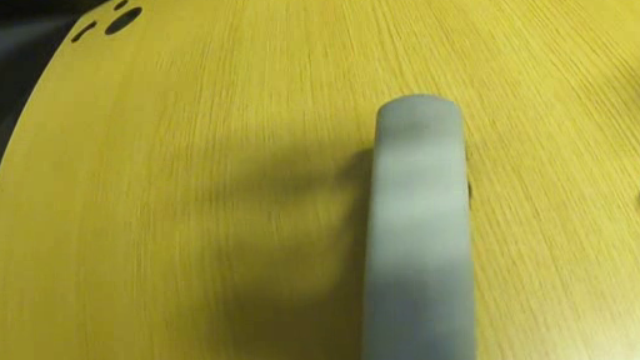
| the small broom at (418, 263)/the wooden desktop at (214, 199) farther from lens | the wooden desktop |
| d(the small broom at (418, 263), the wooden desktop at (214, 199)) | 15 cm |
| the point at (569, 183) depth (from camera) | 17 cm |
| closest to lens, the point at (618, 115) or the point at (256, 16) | the point at (618, 115) |
